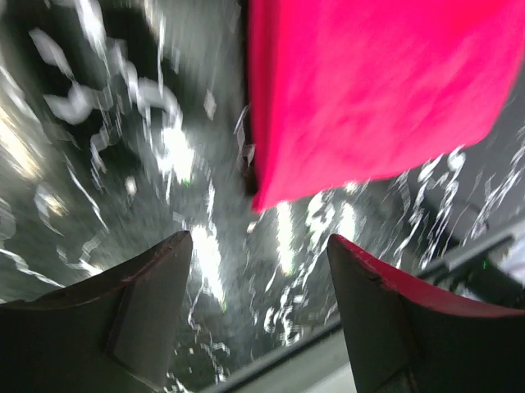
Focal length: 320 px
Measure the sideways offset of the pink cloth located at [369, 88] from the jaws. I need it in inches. right by 2.5 inches
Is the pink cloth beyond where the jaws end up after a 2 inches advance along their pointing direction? yes
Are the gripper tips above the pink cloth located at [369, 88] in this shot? no
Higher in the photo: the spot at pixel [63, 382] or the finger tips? the finger tips
